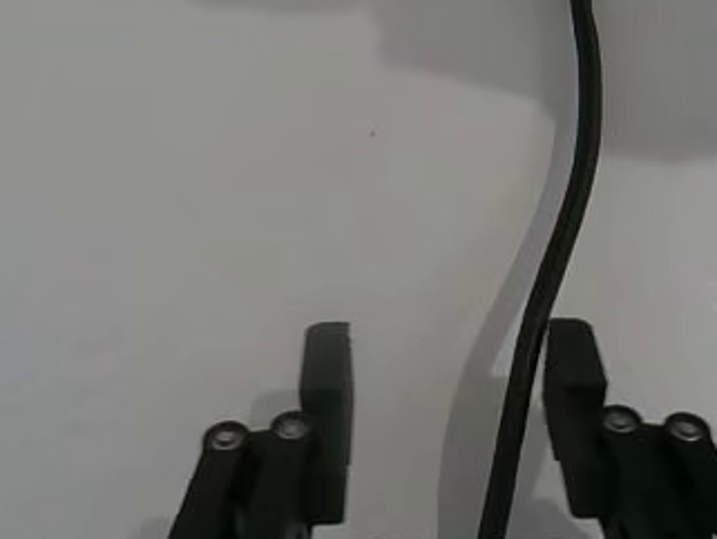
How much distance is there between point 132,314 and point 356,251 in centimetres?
5.2

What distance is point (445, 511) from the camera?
18.3 centimetres

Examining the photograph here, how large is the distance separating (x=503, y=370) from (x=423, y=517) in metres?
0.036

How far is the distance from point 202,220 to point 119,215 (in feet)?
0.062

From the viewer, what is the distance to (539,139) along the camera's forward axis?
0.208 metres

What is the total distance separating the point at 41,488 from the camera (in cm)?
19.4

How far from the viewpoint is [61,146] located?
8.34 inches

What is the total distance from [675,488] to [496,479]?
0.043m

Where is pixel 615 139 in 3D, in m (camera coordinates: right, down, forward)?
(0.061, -0.031, 0.205)

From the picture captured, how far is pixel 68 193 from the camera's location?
208mm

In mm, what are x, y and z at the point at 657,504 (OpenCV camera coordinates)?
(48, 38, 137)

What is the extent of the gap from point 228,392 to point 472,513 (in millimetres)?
58

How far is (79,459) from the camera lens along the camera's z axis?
194mm

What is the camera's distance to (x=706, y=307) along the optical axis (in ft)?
0.620

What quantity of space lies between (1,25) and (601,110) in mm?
148

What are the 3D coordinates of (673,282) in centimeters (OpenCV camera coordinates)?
(7.0, 0.3, 19.2)

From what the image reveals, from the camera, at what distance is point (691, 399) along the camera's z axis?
18.1cm

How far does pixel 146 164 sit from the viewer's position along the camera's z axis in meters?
0.210
